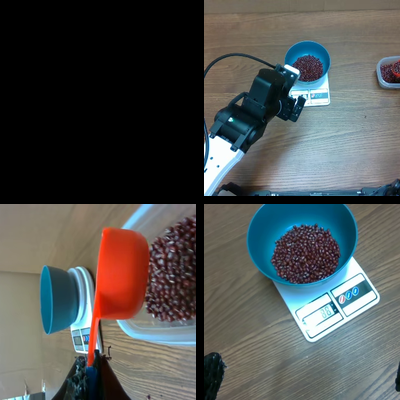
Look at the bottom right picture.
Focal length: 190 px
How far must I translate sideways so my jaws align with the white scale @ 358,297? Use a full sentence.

Lining my fingers up with the white scale @ 358,297 takes a sideways move of 8.2 centimeters to the right.

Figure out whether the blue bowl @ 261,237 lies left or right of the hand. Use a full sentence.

To reach the blue bowl @ 261,237, the hand has to go left.

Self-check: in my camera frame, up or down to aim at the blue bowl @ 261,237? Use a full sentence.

Seen from the hand camera, aiming at the blue bowl @ 261,237 calls for a shift up.

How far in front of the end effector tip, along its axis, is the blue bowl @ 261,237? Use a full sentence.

Projected onto the approach axis, the distance from the fingertips to the blue bowl @ 261,237 comes to 25.1 centimeters.

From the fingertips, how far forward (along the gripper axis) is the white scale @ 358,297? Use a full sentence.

The white scale @ 358,297 lies ahead of the gripper tips, along the gripper axis, by 22.6 centimeters.

